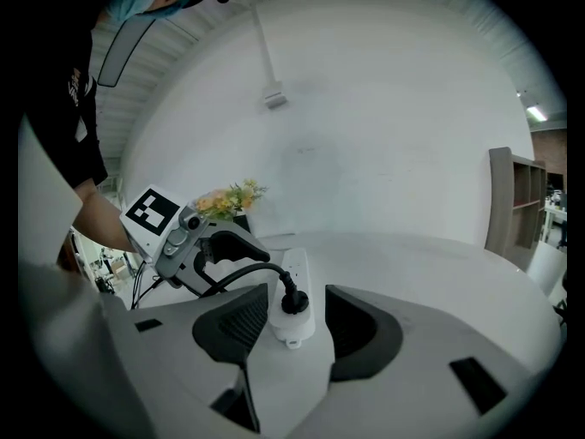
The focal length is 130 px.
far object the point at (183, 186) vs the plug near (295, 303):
the point at (183, 186)
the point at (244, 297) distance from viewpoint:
7.8 centimeters
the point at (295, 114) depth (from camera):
43.1 centimeters
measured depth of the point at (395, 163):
38.5 centimeters
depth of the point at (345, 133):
40.7 centimeters
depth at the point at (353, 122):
38.8 centimeters
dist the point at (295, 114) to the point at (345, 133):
20.8 centimeters
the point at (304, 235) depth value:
53.1 centimeters
